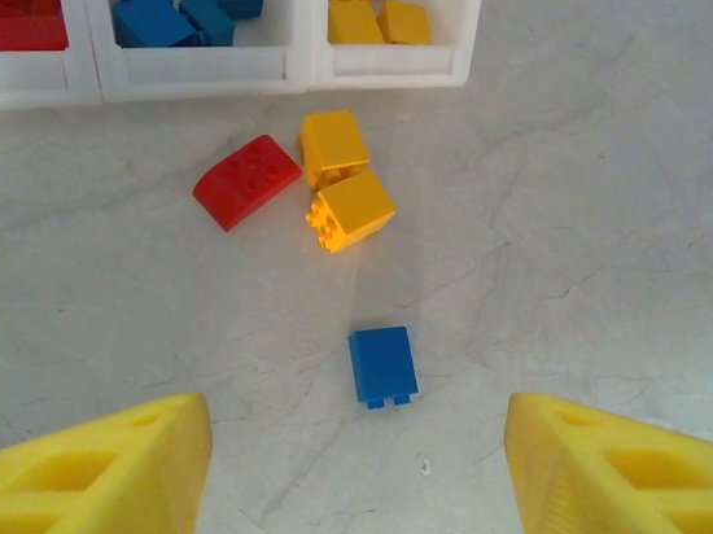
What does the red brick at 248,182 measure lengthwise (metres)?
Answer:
It's 0.059 metres long.
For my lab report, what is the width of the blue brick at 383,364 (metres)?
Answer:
About 0.035 metres, judging by the image.
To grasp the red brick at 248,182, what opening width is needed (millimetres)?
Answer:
I'd say 35 millimetres.
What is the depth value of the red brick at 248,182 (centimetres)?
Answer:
Depth: 29.7 centimetres.
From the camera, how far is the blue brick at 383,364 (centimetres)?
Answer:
About 28.6 centimetres from the camera.
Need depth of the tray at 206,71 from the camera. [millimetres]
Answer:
Estimated at 296 millimetres.
